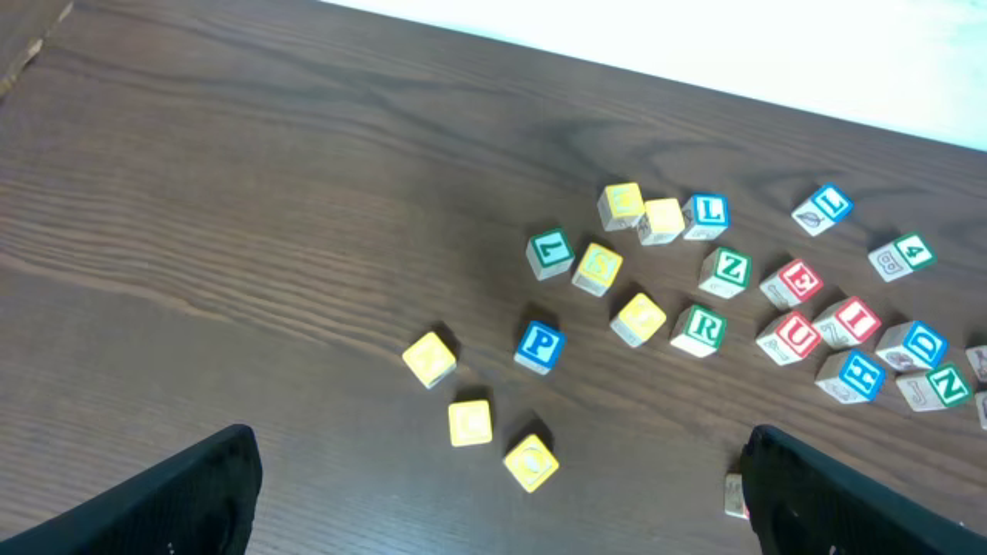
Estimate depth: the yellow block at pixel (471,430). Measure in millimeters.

369 millimeters

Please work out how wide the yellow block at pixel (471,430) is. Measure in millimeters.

28 millimeters

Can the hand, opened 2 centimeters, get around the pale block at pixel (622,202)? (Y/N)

N

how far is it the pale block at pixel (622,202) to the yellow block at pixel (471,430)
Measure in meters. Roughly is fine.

0.23 meters

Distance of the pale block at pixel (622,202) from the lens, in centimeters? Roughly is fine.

44 centimeters

